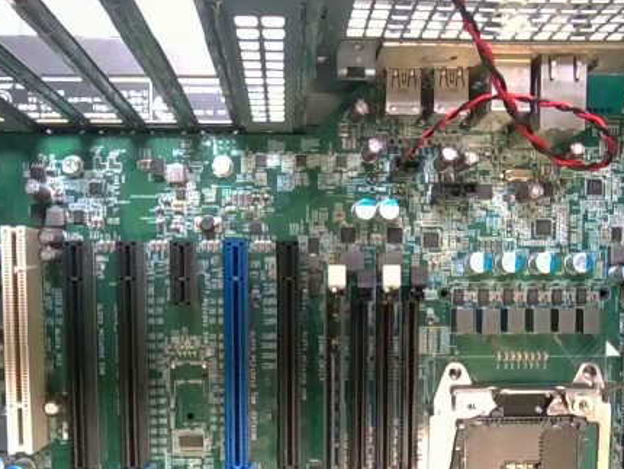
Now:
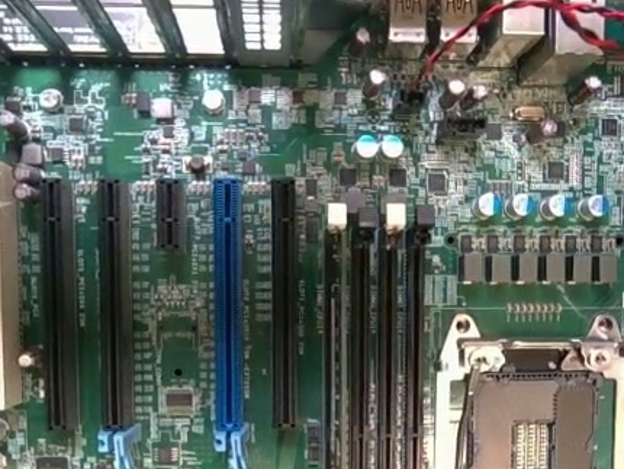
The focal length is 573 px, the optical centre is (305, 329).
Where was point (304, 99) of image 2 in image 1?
[306, 163]
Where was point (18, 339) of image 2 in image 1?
[43, 386]
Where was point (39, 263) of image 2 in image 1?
[62, 317]
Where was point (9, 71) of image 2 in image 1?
[34, 139]
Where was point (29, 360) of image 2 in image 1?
[55, 408]
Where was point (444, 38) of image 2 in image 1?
[438, 110]
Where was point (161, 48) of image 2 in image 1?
[173, 118]
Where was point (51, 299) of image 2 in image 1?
[73, 352]
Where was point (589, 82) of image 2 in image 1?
[574, 148]
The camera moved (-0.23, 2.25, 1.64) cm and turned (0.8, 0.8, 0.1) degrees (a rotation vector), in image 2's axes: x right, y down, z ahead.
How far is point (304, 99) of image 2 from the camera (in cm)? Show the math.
Same point in image 1: (306, 163)
Lens distortion: small
Without the rotation = (306, 163) rotated by (-0.8, -0.8, -0.1) degrees = (298, 172)
Parallax in y = 172 - 99 = 73 px
Pixels from centre = 172 - 329 = -157 px
Depth = (focal length * move down - pixels from centre * move ahead) / parallax = (573 * 2.25 - (-157) * 1.64) / 73 = (1289.25 - (-257.48)) / 73 = 1546.73 / 73 = 21.2 cm
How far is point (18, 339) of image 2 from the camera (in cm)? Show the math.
Same point in image 1: (43, 386)
Lens distortion: small
Without the rotation = (43, 386) rotated by (-0.8, -0.8, -0.1) degrees = (33, 395)
Parallax in y = 395 - 339 = 56 px
Pixels from centre = 395 - 329 = 66 px
Depth = (focal length * move down - pixels from centre * move ahead) / parallax = (573 * 2.25 - 66 * 1.64) / 56 = (1289.25 - 108.24) / 56 = 1181.01 / 56 = 21.1 cm
